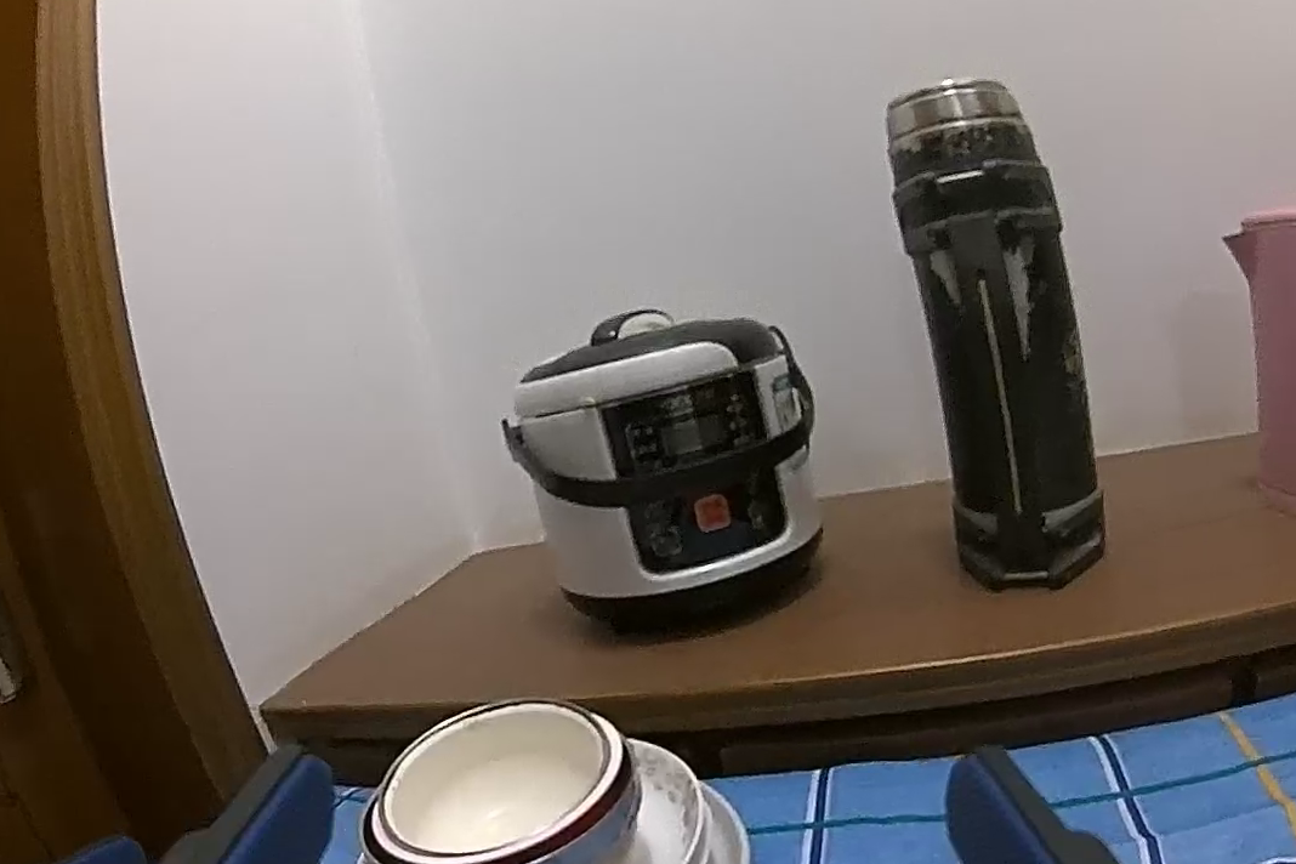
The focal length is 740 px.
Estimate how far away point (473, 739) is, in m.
0.344
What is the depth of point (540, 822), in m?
0.294
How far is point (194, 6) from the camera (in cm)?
48.5
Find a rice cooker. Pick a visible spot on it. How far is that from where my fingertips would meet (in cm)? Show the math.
Where the fingertips would meet: at (640, 746), depth ≈ 12.9 cm
Rice cooker: at (676, 489), depth ≈ 47.3 cm
Forward = object depth − fingertip depth = 47.3 − 12.9 = 34.4 cm
Right of the fingertips ≈ 2.6 cm
Down from the fingertips ≈ -6.9 cm
Straight-line distance = √(forward² + right² + down²) = √(34.4² + 2.6² + (-6.9)²) = 35.2 cm
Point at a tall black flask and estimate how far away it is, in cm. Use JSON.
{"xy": [1007, 345], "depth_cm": 38.3}
